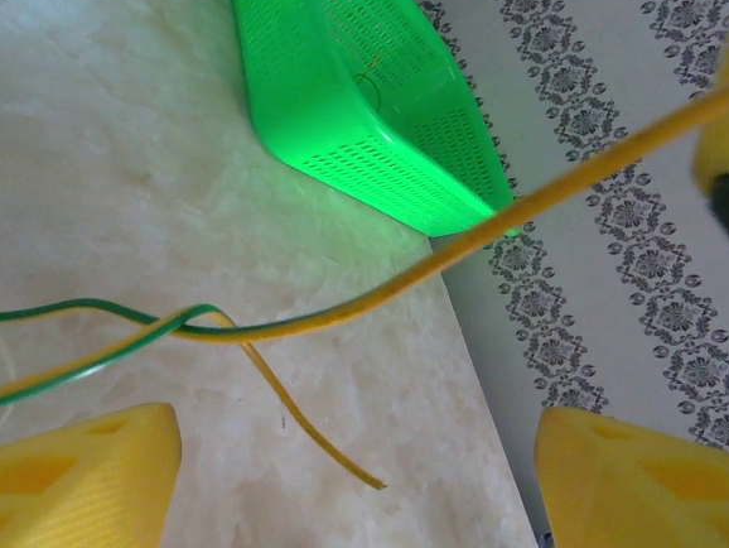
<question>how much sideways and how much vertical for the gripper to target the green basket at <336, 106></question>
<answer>1.3 centimeters left; 1.6 centimeters up.</answer>
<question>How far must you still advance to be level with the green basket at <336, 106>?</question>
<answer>24.5 centimeters.</answer>
